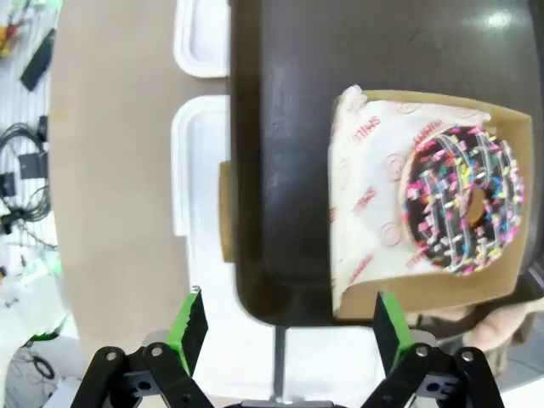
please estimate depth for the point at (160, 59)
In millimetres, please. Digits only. 373
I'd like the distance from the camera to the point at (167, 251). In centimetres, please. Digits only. 43.3
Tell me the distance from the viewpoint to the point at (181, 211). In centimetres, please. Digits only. 39.4
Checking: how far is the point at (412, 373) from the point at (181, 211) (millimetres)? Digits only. 360
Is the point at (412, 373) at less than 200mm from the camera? Yes.
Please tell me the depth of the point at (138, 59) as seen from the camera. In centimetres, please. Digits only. 37.4
